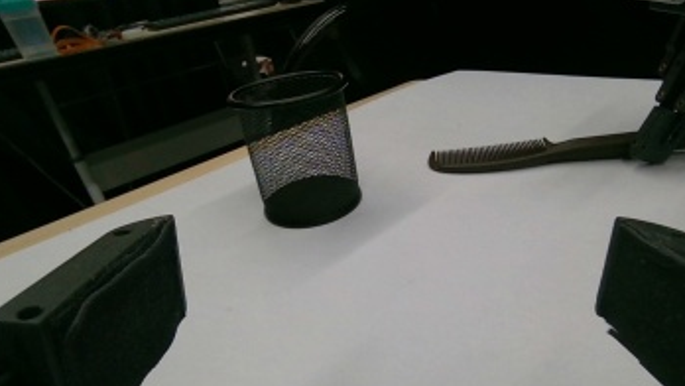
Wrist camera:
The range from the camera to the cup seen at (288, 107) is 11.2 in.
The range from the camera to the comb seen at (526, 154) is 14.5 in.
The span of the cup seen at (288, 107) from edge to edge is 3.0 in.
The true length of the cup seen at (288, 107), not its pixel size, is 4.9 in.
